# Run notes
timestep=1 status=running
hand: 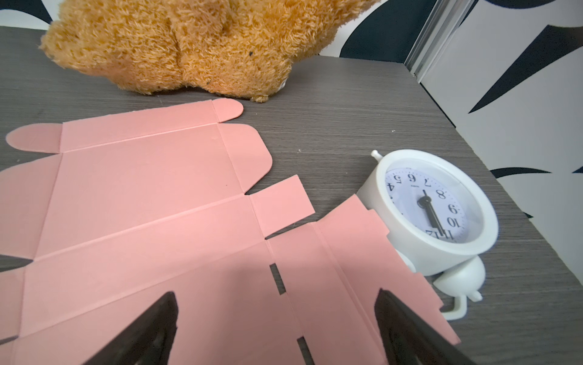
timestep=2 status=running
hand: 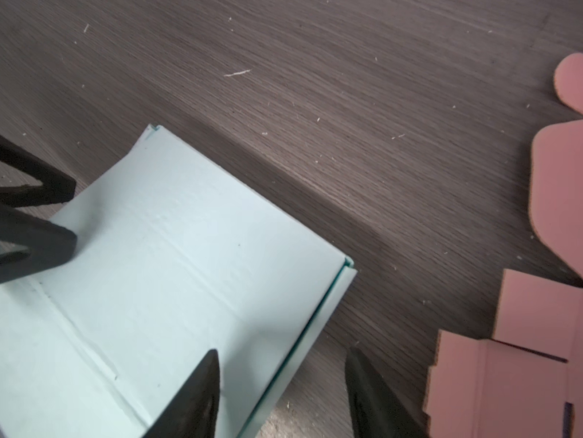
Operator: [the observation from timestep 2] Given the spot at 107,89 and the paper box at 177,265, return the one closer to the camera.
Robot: The paper box at 177,265 is the nearer one.
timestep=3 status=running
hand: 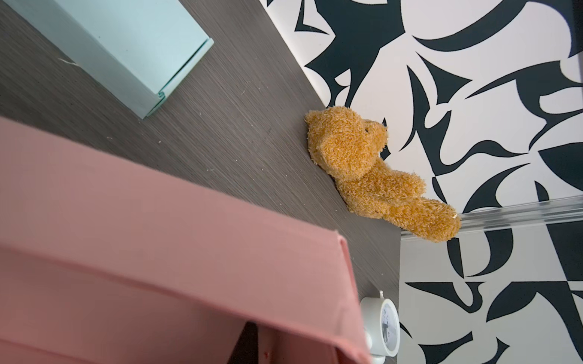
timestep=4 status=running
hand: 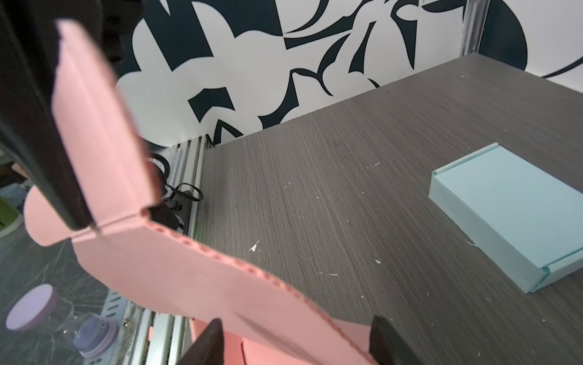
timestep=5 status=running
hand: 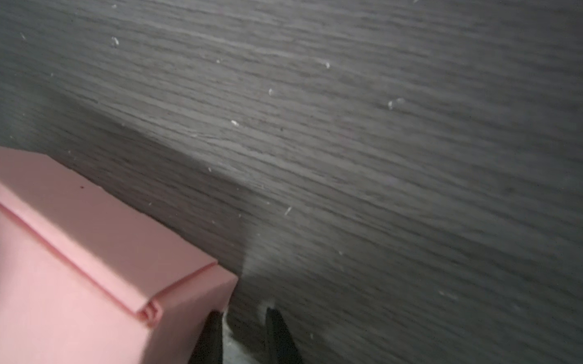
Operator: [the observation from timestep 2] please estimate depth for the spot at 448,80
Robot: Roughly 17.9cm.
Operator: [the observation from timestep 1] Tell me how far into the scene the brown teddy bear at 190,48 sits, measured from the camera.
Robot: About 18.7cm.
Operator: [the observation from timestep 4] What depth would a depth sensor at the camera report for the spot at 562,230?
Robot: It's roughly 23.6cm from the lens.
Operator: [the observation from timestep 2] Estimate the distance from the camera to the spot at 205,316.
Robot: About 10.9cm.
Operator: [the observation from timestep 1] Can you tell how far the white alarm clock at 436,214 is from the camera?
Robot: 14.5cm from the camera.
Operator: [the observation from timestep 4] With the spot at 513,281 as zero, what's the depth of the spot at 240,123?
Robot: 42.9cm.
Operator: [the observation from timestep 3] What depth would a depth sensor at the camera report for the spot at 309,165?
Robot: Somewhere near 44.1cm.
